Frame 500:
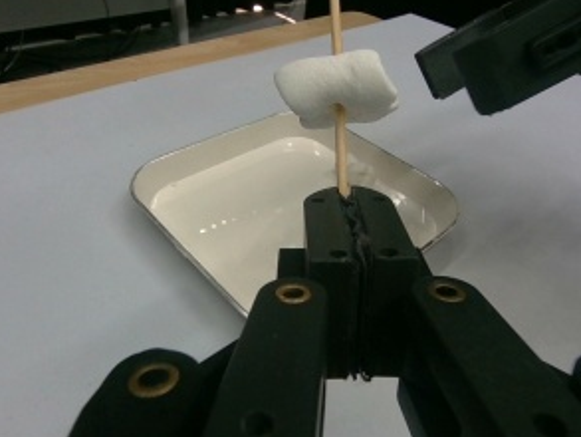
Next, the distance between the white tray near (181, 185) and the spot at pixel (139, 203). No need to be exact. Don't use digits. Forty-three millimetres
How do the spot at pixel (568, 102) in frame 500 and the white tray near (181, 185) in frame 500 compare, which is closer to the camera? The white tray near (181, 185) in frame 500
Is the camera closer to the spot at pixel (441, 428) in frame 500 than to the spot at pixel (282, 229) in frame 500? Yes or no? Yes
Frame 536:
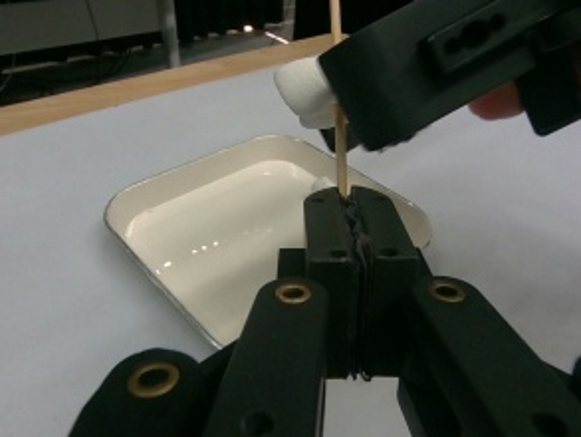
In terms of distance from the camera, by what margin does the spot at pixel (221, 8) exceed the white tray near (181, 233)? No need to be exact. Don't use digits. One thousand nine hundred eighty-two millimetres
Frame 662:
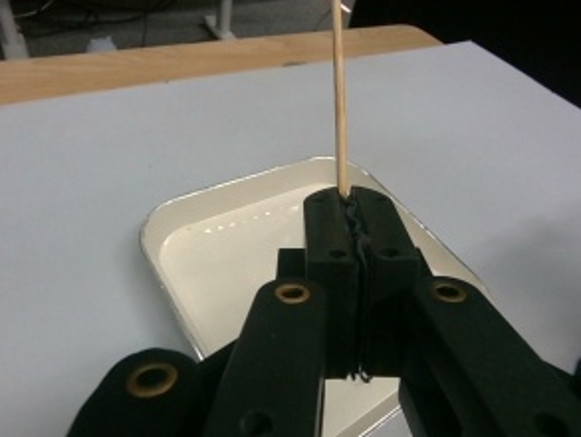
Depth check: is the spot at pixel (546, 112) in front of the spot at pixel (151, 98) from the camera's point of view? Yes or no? No
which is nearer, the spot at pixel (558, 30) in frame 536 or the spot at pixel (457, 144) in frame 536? The spot at pixel (558, 30) in frame 536
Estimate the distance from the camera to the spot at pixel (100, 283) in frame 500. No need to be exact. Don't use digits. Two hundred sixteen millimetres
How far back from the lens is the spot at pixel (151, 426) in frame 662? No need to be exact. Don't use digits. Fifty-two millimetres
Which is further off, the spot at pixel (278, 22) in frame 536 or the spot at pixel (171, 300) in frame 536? The spot at pixel (278, 22) in frame 536
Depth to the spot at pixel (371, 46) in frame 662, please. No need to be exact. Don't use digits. Four hundred ninety-six millimetres
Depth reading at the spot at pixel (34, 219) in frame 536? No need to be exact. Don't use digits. Two hundred sixty-six millimetres
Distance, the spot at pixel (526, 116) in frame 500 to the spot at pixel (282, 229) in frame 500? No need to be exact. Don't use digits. Two hundred seventy millimetres
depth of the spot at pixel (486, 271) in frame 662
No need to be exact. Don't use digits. Two hundred sixty-six millimetres
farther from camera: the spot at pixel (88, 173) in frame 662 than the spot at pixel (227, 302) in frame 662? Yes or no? Yes
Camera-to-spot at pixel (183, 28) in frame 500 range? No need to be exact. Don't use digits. One thousand six hundred seventy-eight millimetres
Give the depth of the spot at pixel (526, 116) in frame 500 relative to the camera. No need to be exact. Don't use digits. Three hundred seventy-eight millimetres
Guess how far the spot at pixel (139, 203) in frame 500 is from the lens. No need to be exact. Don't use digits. Two hundred thirty-two millimetres
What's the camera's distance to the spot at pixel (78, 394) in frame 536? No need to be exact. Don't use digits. One hundred eighty-four millimetres
